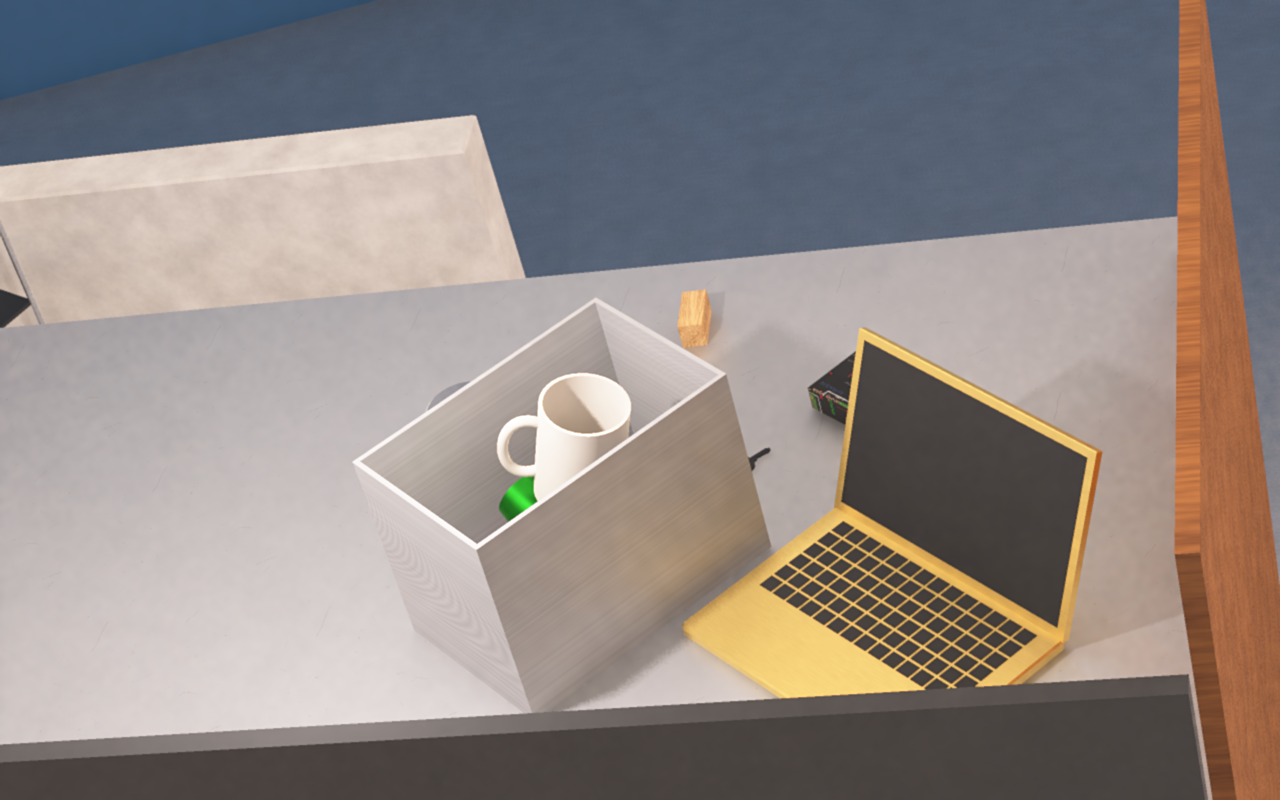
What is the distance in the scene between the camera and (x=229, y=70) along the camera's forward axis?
5.443 metres

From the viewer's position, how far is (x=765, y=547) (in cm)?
302.6

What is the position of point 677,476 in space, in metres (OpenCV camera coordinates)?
(0.035, 0.072, 2.909)

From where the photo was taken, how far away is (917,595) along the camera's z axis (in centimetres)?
291.3

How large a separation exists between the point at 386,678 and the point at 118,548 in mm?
407

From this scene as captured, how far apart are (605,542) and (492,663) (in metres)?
0.162

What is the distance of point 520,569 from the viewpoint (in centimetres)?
282.6

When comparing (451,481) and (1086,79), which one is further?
(1086,79)

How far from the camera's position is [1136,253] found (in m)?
3.260

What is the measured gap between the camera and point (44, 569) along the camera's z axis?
325.6cm

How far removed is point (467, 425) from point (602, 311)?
6.90 inches

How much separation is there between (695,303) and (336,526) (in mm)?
452

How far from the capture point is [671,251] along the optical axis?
4.733m

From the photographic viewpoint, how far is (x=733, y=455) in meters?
2.946

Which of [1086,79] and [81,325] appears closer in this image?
[81,325]

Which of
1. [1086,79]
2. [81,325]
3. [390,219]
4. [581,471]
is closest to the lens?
[581,471]

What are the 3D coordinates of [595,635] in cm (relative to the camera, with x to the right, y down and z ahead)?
(-4.2, 22.1, 292.2)
